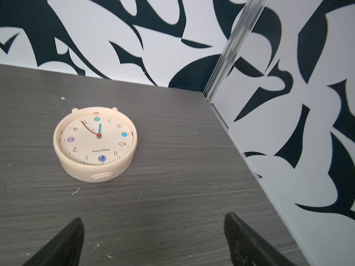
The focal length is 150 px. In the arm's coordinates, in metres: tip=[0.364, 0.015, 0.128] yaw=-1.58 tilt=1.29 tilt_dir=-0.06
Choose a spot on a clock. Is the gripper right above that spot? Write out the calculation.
Clock: at (94, 142)
Where the gripper would land: (138, 256)
Gap right in the image ~ -0.082 m
Gap up in the image ~ 0.122 m
Image right, in the arm's axes = (cos(yaw), sin(yaw)) = (cos(-1.58), sin(-1.58)) = (-0.009, -1.000)
Image up, in the arm's axes = (-sin(yaw), cos(yaw)) = (1.000, -0.009)
Move = gap right * image right + gap up * image up = -0.082 * (-0.009, -1.000) + 0.122 * (1.000, -0.009) = (0.123, 0.081) m
Goal = tip + move = (0.364, 0.015) + (0.123, 0.081) = (0.487, 0.096) m
Distance to move = sqrt(0.123**2 + 0.081**2) = 0.147 m
Lined up (within 0.02 m)? 0.147 >= 0.02, so no
